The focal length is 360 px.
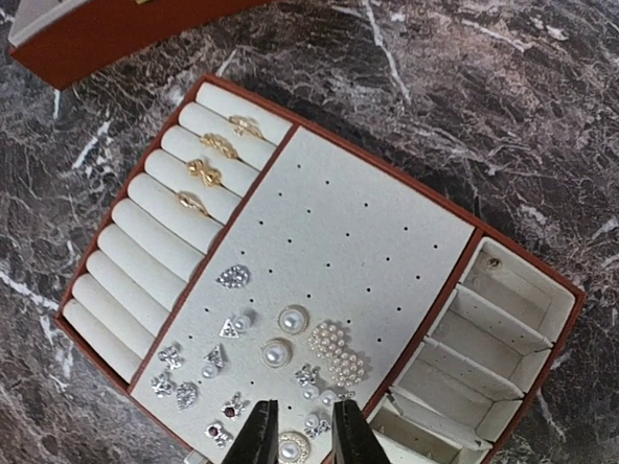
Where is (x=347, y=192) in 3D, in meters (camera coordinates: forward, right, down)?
(0.146, 0.016, -0.016)

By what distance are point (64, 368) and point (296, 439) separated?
152 millimetres

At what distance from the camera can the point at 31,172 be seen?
203mm

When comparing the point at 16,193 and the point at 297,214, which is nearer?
the point at 297,214

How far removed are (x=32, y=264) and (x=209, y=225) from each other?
147 mm

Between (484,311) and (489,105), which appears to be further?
(489,105)

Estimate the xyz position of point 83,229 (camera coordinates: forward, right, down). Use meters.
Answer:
(0.187, -0.137, -0.002)

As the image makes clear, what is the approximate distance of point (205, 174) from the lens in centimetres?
15.5

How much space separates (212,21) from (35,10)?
14.3cm

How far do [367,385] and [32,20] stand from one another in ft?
1.016

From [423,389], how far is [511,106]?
6.02 inches

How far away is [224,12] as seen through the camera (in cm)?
19.6

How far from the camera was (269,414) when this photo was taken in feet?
0.277

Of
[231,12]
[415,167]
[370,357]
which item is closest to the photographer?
[370,357]

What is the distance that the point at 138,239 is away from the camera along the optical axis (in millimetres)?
156

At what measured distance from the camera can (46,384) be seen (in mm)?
173

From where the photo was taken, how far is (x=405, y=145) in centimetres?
17.0

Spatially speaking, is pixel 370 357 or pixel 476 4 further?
pixel 476 4

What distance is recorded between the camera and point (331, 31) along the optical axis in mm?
188

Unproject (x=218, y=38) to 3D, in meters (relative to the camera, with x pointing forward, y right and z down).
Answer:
(0.198, -0.057, -0.122)

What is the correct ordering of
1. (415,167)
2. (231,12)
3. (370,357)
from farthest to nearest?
(231,12) → (415,167) → (370,357)

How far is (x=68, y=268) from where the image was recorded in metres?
0.184

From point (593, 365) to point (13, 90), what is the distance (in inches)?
18.32
